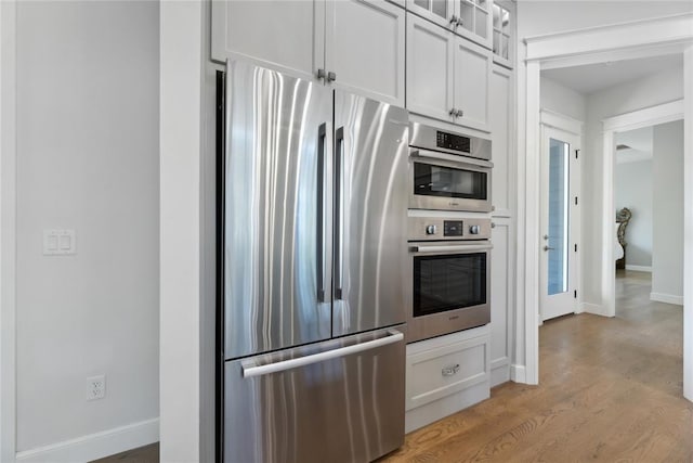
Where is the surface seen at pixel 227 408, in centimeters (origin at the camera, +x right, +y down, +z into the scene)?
(-45, 67, 138)

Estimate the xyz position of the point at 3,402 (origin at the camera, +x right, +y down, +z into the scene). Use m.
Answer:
(-1.53, 0.77, 1.63)

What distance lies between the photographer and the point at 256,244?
4.66 feet

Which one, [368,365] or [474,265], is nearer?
[368,365]

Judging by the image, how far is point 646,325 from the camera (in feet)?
14.0

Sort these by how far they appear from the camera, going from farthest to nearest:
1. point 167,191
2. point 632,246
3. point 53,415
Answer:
point 632,246
point 53,415
point 167,191

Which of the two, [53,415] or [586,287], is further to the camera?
[586,287]

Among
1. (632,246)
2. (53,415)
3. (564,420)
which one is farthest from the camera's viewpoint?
(632,246)

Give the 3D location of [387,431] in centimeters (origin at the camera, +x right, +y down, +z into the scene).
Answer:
(20, 100, 181)

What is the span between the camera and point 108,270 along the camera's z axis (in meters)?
1.85

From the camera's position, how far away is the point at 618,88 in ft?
15.1

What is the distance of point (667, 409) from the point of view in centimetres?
234

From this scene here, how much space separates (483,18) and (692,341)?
262 centimetres

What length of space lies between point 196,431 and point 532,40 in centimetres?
320

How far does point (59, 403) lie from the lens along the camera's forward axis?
175 centimetres

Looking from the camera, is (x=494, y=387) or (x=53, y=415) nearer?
(x=53, y=415)

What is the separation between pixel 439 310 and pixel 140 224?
1733 mm

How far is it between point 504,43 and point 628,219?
29.9 ft

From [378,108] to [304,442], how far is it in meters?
1.55

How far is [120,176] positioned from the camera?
1877 mm

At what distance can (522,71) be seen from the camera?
107 inches

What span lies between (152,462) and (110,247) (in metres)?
1.09

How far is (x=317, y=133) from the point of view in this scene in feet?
5.16
